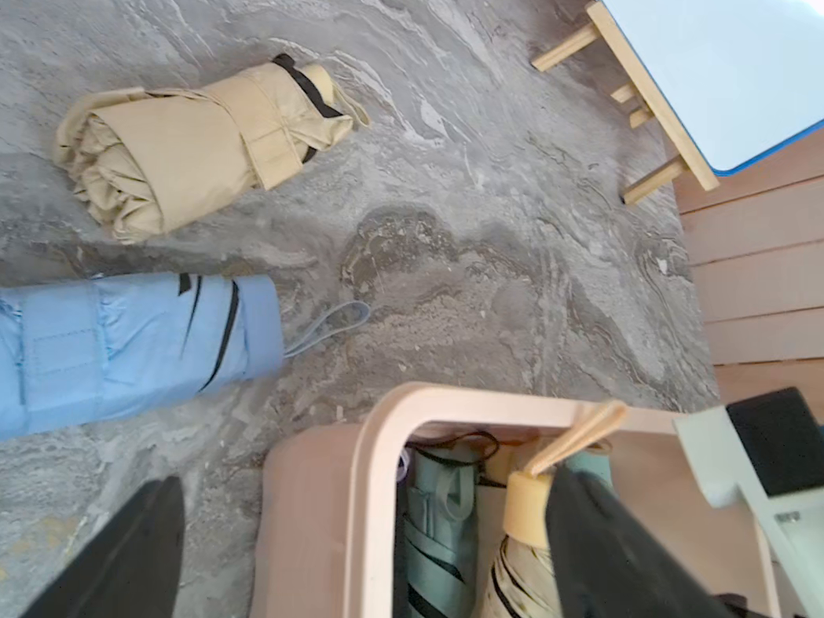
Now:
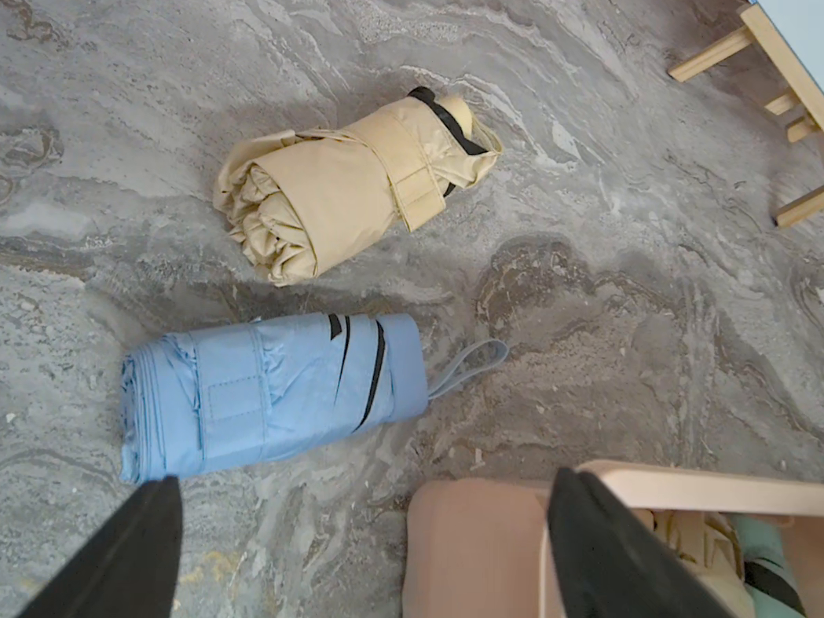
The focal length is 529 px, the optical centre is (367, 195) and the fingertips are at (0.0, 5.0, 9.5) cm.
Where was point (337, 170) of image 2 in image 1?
[185, 125]
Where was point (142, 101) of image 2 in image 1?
out of view
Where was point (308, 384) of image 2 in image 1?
[151, 338]
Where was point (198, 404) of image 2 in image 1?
[21, 357]
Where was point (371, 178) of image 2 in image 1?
[223, 136]
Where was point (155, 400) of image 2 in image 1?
out of view
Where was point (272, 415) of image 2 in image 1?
[109, 368]
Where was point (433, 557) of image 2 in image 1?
[282, 504]
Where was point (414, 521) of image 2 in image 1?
[270, 476]
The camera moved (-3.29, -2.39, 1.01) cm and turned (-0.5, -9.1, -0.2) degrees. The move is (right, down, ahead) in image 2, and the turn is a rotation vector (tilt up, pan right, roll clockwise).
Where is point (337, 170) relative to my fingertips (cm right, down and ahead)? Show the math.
In image 1: (185, 125)
Lens distortion: small
Without the rotation = (185, 125) rotated by (0.5, 9.1, 0.2) degrees = (275, 123)
Shift in x = 275 − 337 = -62 px
Pixels from centre = 275 − 367 = -92 px
Depth = (focal length × move right − pixels from centre × move ahead) / shift = (529 × (-3.29) − (-92) × 1.01) / (-62) = (-1740.41 − (-92.92)) / (-62) = -1647.49 / (-62) = 26.6 cm
Right of the camera = (x − centre x) × depth / focal length = (337 − 367) × 26.6 / 529 = -1.5 cm
Down from the camera = (y − centre y) × depth / focal length = (170 − 195) × 26.6 / 529 = -1.3 cm
From the fingertips = (right, down, depth) − fingertips = (-1.5, -1.3, 26.6) − (0.0, 5.0, 9.5) = (-1.5, -6.3, 17.1) cm
Would closing now pinch that exact spot? no
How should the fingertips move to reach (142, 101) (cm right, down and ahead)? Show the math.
In image 1: out of view, so can't triangulate
Depth by eye ≈ 29.1 cm
Right of the camera ≈ -12.3 cm
Down from the camera ≈ -4.8 cm
From the fingertips = (right, down, depth) − fingertips = (-12.3, -4.8, 29.1) − (0.0, 5.0, 9.5) = (-12.3, -9.8, 19.6) cm
Would closing now pinch that exact spot? no
